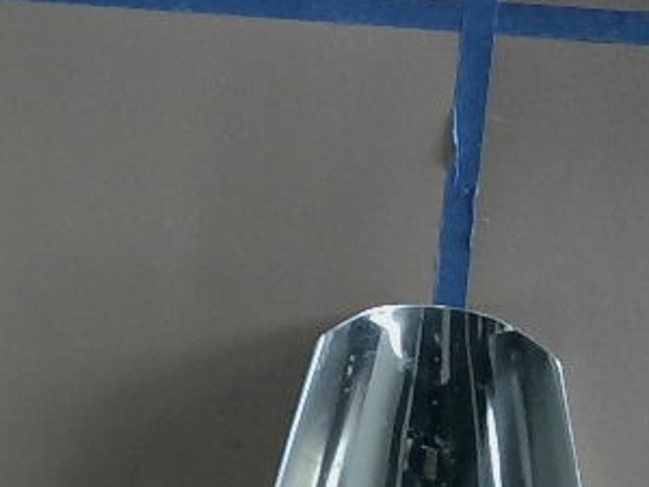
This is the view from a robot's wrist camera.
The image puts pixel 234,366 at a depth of 30.8 cm.
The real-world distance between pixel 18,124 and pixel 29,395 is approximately 8.5 cm.
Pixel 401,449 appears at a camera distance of 28.1 cm.
